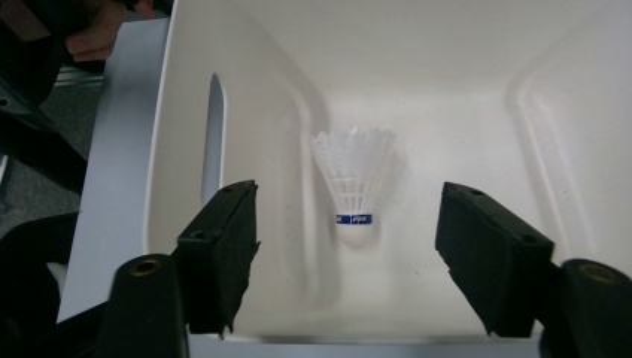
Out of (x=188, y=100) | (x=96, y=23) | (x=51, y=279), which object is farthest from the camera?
(x=51, y=279)

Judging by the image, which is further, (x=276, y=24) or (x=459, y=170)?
(x=459, y=170)

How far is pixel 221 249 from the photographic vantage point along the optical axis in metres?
0.071

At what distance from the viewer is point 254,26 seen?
201 millimetres

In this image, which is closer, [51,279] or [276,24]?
[276,24]

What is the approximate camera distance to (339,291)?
0.230m

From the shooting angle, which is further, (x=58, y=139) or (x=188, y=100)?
(x=58, y=139)

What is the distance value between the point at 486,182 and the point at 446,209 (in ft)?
0.580

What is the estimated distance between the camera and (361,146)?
0.749 ft

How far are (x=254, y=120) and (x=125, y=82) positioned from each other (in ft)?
0.570

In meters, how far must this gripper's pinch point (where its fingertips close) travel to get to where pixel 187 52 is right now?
0.099

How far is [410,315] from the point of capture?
222mm

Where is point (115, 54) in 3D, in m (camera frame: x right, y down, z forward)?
(-0.200, -0.126, 0.322)

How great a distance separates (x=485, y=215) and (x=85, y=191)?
308 millimetres

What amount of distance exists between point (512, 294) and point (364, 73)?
0.716 feet

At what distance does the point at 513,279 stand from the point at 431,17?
0.202m

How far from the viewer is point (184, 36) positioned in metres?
0.143

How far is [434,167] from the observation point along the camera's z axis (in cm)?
25.6

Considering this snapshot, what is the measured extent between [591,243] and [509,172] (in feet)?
0.232

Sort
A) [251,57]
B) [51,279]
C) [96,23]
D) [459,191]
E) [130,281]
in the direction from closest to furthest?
[130,281] < [459,191] < [251,57] < [96,23] < [51,279]

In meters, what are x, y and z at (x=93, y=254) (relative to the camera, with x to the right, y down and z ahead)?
(-0.177, 0.059, 0.257)

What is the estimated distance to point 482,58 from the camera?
0.249 meters

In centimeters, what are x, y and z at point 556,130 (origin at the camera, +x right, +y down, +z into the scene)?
(19.1, -3.9, 25.3)

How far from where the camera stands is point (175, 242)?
0.118 meters

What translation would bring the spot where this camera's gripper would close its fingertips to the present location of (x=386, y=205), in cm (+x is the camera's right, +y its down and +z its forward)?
(4.6, 1.1, 13.5)

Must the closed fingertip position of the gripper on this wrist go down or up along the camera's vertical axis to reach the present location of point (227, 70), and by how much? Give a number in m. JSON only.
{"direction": "up", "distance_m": 0.071}

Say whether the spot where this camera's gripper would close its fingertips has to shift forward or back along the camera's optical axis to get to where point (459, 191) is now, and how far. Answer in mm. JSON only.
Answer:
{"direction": "back", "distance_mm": 19}
